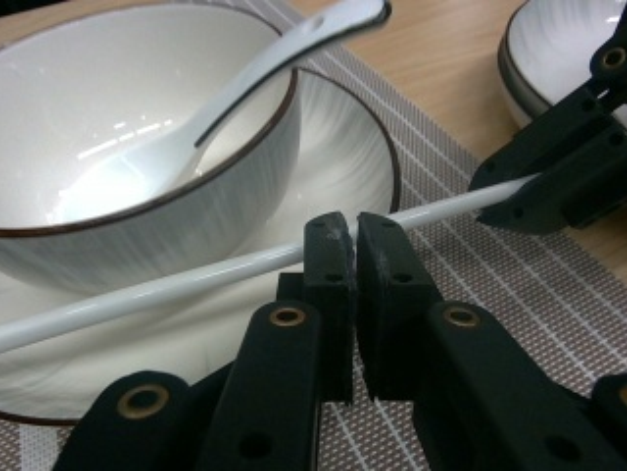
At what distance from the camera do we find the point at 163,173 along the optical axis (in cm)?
14.6

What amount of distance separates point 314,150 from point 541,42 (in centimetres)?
13.5

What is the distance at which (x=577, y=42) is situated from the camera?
22.8 centimetres

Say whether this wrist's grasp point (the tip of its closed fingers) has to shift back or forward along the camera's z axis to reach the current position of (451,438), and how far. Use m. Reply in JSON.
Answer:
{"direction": "back", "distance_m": 0.049}

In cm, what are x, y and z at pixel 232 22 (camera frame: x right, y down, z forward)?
(-2.9, -7.7, 15.2)

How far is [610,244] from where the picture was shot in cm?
16.6

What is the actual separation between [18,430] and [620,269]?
0.216m

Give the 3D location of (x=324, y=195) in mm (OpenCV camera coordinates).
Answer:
(4, -17, 181)

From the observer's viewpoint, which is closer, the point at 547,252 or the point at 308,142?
the point at 547,252

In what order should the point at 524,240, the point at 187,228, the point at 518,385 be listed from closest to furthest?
1. the point at 518,385
2. the point at 187,228
3. the point at 524,240

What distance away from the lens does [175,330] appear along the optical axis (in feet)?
0.468

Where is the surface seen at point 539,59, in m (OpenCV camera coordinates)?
(0.115, -0.089, 0.216)

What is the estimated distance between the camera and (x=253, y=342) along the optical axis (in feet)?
0.205

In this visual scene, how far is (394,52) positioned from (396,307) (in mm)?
241

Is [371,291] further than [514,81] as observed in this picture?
No

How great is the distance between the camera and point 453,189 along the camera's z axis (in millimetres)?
190

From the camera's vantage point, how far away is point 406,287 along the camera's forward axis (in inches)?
2.83

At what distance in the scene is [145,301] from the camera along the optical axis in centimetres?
9.3

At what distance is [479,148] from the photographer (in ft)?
0.677

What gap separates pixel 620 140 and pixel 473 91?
0.489ft

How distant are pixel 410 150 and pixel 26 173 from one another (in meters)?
0.161

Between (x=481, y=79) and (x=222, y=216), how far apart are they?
0.657 feet

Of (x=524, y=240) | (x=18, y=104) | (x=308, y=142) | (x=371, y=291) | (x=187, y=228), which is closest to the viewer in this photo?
(x=371, y=291)

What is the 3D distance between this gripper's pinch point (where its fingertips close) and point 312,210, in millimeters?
68

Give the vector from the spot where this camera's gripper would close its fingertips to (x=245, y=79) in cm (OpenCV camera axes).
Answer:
(-3.0, -5.4, 1.4)

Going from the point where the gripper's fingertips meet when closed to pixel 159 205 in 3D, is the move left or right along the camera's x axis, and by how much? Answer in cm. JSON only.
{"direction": "left", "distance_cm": 4.3}

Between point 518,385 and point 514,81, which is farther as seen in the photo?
point 514,81
